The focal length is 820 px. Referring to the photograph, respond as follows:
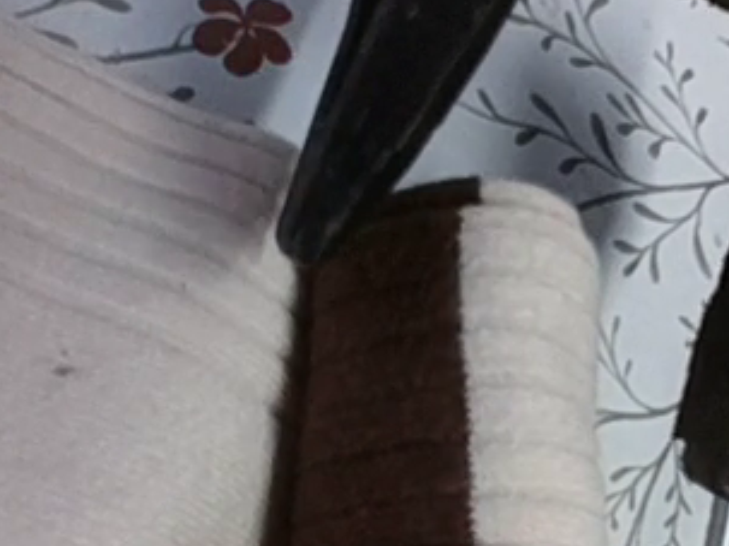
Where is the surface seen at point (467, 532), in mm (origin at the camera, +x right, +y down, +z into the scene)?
(10, 26, 79)

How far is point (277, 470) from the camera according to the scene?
9.8 cm

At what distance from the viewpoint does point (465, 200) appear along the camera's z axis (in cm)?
9.7

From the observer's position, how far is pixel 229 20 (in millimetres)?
130

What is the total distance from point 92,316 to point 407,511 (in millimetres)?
43

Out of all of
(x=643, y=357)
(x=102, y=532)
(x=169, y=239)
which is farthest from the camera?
(x=643, y=357)

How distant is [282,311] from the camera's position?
10.5 cm

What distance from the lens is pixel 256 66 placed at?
0.130m

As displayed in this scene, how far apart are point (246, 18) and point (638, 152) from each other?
0.291 ft

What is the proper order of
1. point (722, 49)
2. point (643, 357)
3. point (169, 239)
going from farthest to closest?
1. point (722, 49)
2. point (643, 357)
3. point (169, 239)

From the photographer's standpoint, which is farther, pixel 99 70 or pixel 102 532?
pixel 99 70

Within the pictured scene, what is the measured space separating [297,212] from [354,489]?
30mm

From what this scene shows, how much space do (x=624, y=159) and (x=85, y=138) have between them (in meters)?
0.110

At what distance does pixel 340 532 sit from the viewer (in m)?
0.086

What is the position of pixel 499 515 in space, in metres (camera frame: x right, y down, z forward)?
(0.013, 0.024, 0.079)

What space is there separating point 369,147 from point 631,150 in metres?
0.107

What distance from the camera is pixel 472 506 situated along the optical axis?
8.0cm

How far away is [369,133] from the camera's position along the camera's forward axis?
77 millimetres

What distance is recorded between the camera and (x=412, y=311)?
93mm

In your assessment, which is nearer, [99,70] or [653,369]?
[99,70]

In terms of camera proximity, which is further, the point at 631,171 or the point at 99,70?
the point at 631,171

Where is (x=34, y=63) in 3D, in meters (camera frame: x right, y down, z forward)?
(-0.046, -0.029, 0.105)

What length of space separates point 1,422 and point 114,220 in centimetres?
3.0
